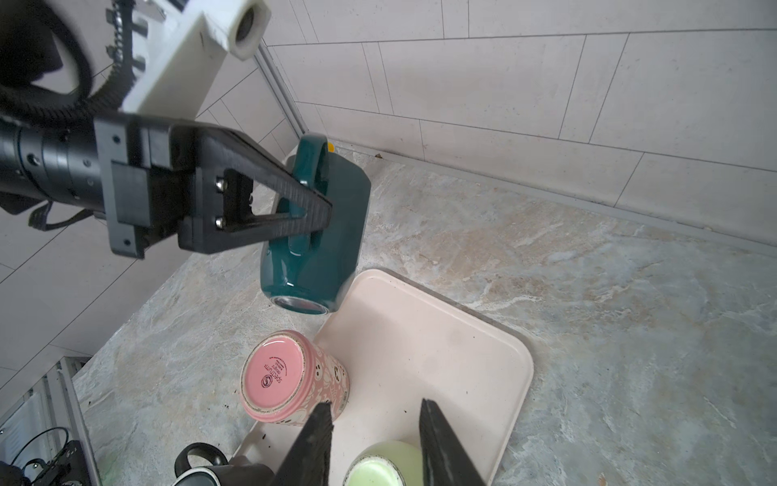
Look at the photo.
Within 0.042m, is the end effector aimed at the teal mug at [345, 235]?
yes

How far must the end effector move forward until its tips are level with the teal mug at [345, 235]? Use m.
0.133m

